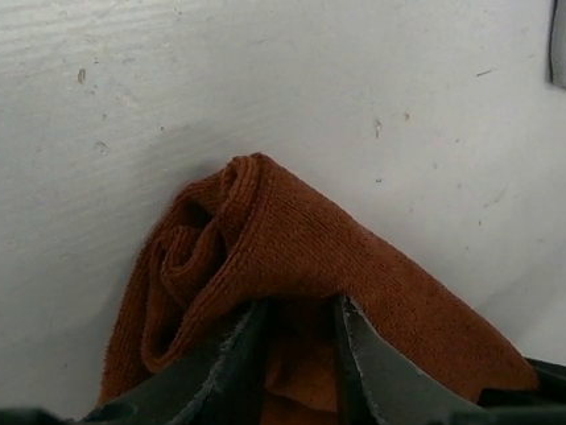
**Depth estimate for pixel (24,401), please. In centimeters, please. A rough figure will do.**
14

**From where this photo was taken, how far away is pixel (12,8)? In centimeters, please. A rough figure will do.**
13

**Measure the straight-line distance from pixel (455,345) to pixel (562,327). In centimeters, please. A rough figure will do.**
16

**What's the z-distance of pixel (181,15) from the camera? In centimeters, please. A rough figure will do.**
15

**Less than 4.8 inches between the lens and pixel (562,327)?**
No.

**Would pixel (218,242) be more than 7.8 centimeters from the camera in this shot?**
Yes.

